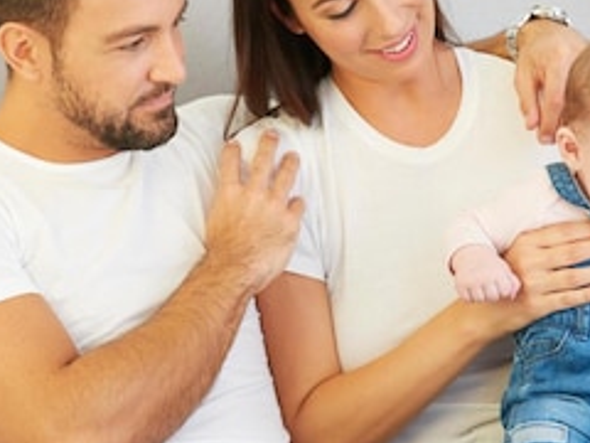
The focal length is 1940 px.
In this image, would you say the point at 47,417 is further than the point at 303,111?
No

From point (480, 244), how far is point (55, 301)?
44 cm

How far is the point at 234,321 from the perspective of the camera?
1953 millimetres

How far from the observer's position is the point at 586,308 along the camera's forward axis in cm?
198

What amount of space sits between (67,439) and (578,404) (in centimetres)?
52

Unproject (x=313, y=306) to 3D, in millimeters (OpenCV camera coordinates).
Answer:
(20, 93, 2138)

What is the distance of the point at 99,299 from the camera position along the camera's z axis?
1987 mm

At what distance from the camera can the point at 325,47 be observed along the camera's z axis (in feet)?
6.91

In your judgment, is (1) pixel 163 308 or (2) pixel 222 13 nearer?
(1) pixel 163 308

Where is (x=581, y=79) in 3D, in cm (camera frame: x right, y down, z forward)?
(29, -14, 193)

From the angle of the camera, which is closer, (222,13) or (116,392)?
(116,392)

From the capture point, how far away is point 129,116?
199 cm

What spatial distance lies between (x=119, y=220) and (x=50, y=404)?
263mm

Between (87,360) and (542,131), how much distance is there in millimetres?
556

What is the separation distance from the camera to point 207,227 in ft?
6.68

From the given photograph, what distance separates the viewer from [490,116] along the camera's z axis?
2.19 meters

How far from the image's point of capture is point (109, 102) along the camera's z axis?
1983mm

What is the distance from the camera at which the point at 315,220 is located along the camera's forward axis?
215cm

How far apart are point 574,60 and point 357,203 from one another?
29 centimetres

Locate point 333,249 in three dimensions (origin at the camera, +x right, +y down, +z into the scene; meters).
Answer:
(0.04, 0.03, 2.16)

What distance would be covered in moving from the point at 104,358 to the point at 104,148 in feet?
0.88
